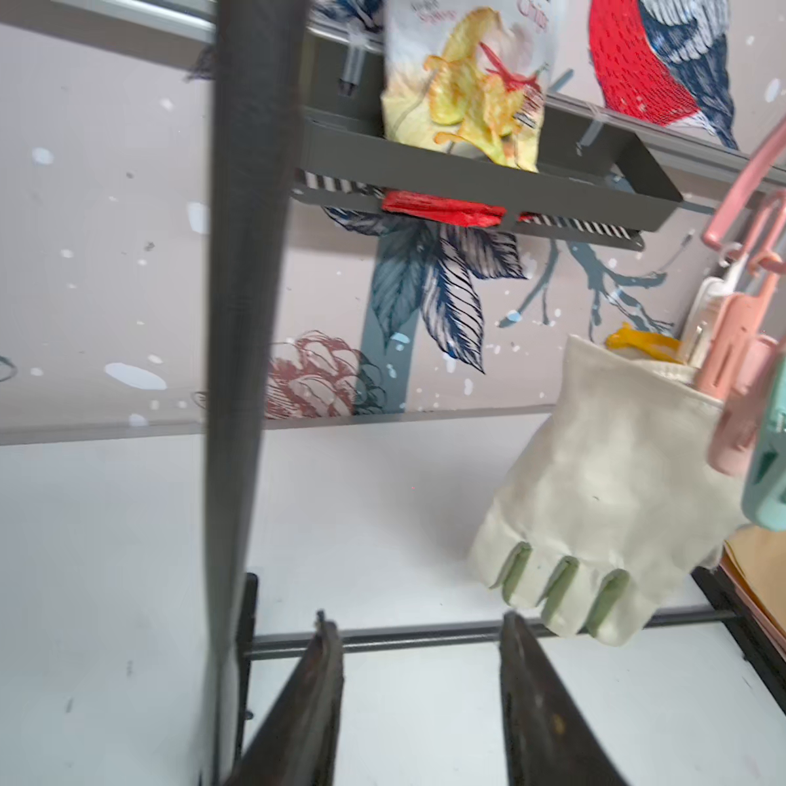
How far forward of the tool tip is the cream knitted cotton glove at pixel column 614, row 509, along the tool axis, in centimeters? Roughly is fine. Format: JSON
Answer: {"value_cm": 15}
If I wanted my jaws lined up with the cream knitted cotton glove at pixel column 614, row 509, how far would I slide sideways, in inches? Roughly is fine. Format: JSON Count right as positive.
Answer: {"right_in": 5}
